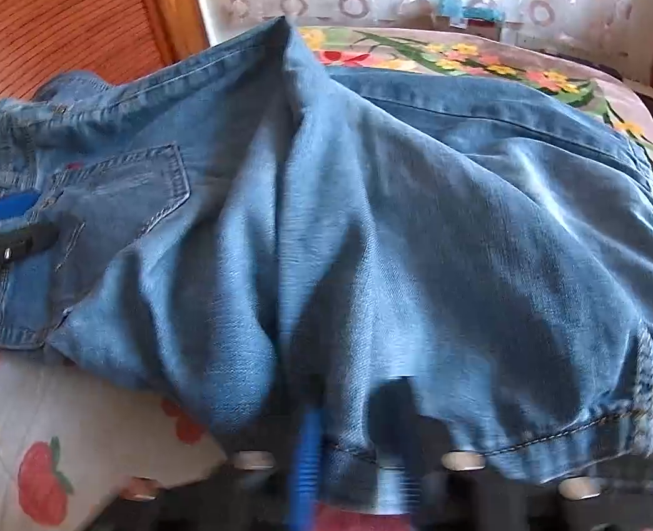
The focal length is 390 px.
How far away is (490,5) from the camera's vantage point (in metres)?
1.378

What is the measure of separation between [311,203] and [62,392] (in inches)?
6.79

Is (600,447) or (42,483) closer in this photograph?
(600,447)

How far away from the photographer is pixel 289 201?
13.4 cm

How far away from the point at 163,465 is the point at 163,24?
1.341m

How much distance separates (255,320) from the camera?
0.390 ft

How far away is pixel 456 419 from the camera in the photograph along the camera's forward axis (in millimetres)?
107

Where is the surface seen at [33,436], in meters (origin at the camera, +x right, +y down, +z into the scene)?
(-0.166, 0.090, 0.158)

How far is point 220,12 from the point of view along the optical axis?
1.781 m

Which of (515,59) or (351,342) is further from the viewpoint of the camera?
(515,59)

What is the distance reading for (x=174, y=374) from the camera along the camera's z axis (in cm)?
11.3

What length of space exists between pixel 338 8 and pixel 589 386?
2.002 meters

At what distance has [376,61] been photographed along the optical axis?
883mm

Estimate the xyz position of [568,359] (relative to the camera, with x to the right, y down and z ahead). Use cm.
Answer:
(7.4, 2.8, 10.1)

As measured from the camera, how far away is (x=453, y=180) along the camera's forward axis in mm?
134

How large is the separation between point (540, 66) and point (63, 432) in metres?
1.228

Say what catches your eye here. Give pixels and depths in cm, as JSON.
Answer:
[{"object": "jeans", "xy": [423, 239], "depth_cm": 13.3}, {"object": "flowered bedspread", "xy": [47, 464], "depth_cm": 14.8}]
